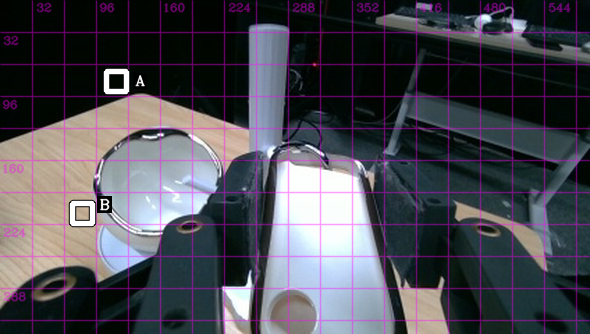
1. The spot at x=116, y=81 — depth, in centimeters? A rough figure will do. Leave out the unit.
119
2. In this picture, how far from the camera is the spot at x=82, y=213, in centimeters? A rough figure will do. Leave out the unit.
39
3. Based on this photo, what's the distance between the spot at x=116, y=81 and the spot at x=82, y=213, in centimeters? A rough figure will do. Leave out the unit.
99
